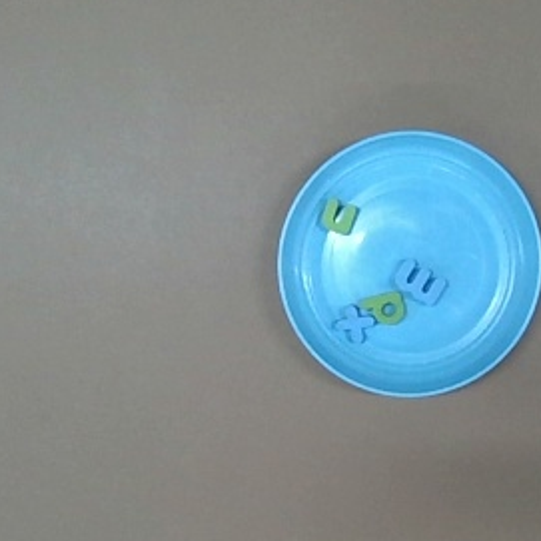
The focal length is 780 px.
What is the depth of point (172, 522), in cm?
64.2
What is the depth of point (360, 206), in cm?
59.9
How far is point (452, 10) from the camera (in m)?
0.58
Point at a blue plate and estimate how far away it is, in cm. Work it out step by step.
Position in the image: (412, 244)
Endpoints: (410, 132), (410, 396)
Size in pixels = 396 - 132 = 264 px
True size ≈ 19.9 cm
Depth = focal length · true size / size in pixels = 780 · 19.9 / 264 = 58.8 cm
